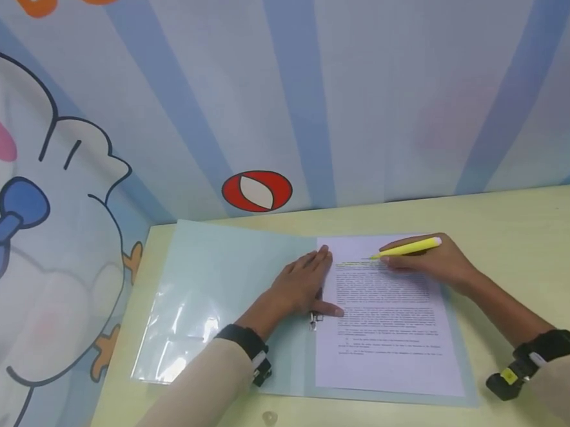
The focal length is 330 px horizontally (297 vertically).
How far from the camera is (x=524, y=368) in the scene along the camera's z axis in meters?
0.402

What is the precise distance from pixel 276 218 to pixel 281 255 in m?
0.107

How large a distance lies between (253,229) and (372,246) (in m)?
0.237

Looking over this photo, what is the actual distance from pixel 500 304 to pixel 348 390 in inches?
10.00

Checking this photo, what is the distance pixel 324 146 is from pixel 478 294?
1.087 feet

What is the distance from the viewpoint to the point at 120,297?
62.9 centimetres

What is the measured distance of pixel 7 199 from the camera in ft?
1.327

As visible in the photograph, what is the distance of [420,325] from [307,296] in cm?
19.2

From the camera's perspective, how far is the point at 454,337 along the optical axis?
52.5 centimetres

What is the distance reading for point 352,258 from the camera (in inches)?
25.27

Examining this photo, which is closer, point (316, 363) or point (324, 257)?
point (316, 363)

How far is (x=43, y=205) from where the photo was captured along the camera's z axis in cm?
45.1

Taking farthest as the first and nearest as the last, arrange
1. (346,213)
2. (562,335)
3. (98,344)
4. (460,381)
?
(346,213)
(98,344)
(460,381)
(562,335)

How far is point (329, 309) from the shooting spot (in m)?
0.565

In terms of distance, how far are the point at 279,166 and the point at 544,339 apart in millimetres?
454

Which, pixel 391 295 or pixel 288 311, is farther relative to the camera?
pixel 391 295

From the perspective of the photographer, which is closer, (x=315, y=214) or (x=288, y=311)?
(x=288, y=311)

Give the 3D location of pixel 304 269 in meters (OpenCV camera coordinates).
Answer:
(0.034, 0.110, 0.585)

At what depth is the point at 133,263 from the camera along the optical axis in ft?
2.273

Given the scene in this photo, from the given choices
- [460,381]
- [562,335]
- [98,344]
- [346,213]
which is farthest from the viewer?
[346,213]

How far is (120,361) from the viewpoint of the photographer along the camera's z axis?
23.03 inches

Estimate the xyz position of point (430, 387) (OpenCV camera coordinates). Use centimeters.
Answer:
(20.9, 27.7, 48.5)

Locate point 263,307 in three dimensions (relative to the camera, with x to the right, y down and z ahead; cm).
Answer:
(-3.2, 15.2, 48.5)
